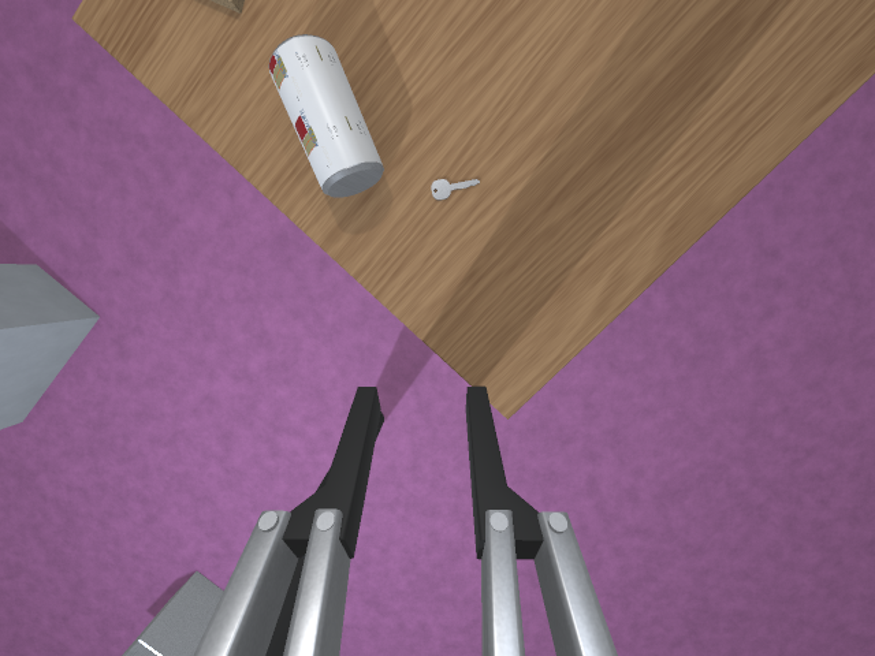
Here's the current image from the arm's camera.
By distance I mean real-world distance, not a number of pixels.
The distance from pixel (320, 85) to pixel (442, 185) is 14.1 centimetres.
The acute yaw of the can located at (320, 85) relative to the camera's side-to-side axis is 67°.
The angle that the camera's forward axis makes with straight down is 10°.
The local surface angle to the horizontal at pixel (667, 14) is 0°.
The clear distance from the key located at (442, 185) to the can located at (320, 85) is 5.3 centimetres.
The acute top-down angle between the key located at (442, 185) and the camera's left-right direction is 10°.
